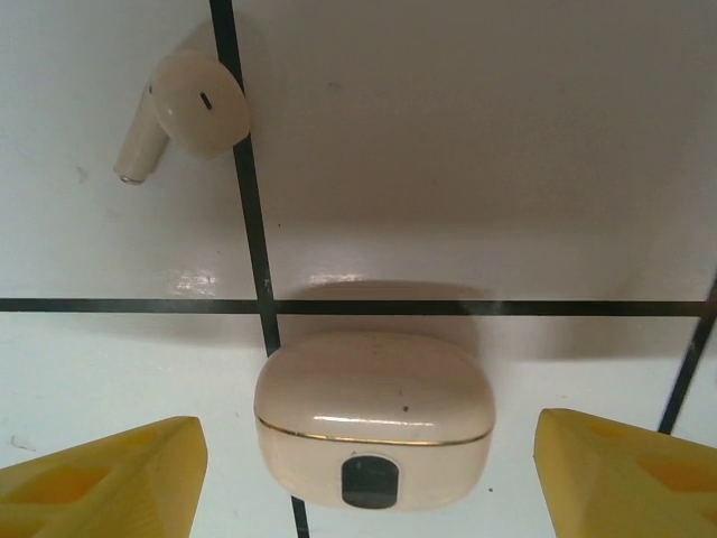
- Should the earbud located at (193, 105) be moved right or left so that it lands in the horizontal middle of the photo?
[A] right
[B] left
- A
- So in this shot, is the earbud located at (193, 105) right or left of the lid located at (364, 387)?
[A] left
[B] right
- A
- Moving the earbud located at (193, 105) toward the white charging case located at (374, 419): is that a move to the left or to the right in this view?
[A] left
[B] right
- B
